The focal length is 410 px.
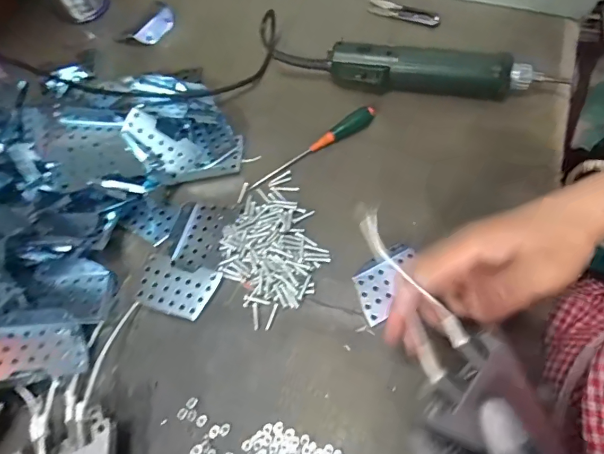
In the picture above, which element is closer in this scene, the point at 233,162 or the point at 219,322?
the point at 219,322

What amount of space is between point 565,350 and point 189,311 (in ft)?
1.15

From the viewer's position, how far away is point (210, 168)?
0.42 meters

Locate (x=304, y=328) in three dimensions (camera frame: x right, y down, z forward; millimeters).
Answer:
(3, 84, 352)

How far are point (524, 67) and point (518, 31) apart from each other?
4.34 inches

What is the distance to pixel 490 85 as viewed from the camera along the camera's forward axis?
1.332ft

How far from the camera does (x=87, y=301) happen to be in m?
0.37

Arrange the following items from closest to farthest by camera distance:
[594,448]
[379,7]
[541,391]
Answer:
[594,448], [541,391], [379,7]

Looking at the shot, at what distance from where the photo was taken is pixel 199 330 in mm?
362

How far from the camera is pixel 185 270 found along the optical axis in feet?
1.25

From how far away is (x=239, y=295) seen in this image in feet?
1.20

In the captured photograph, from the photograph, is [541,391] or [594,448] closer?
[594,448]

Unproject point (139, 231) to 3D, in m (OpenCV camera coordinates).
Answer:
(-0.149, 0.004, 0.408)

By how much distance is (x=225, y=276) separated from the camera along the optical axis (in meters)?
0.38

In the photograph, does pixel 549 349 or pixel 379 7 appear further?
pixel 379 7

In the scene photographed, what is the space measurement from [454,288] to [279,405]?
0.17 metres

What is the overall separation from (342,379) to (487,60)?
1.094 feet

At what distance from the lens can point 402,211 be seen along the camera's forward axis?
380 millimetres

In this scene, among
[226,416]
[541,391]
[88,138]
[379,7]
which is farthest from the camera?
[379,7]

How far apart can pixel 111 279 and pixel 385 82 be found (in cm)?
32.4

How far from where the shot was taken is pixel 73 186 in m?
0.37

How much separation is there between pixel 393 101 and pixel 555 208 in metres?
0.23

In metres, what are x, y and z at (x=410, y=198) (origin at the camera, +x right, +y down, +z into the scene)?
(0.102, -0.027, 0.377)
